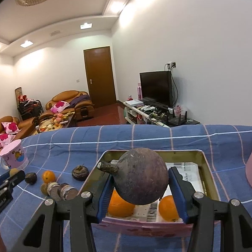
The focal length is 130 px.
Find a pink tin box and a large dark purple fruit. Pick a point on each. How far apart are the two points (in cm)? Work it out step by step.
Pink tin box: at (209, 176), depth: about 18.2 cm
Large dark purple fruit: at (142, 178), depth: about 8.5 cm
Gap across the image: about 11.6 cm
Depth gap = 18.2 - 8.5 = 9.7 cm
Total distance = sqrt(gap across the image^2 + depth gap^2) = sqrt(11.6^2 + 9.7^2) = 15.1 cm
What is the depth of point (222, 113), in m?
1.020
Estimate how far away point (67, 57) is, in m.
3.145
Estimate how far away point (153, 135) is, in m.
0.302
